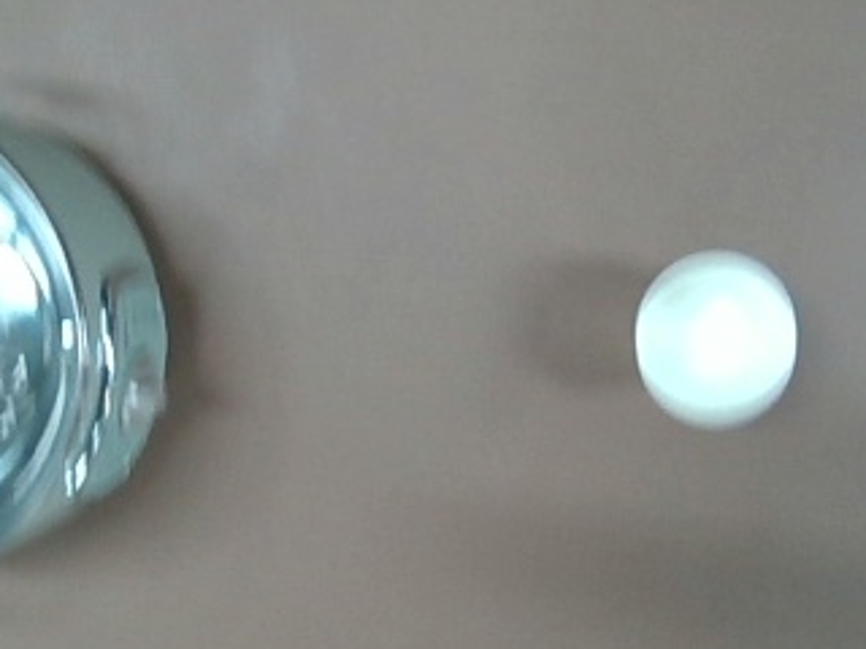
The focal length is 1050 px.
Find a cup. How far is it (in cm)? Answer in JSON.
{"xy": [715, 339], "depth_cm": 53.2}
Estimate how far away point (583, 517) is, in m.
0.610
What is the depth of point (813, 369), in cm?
59.3
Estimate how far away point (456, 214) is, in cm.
60.4
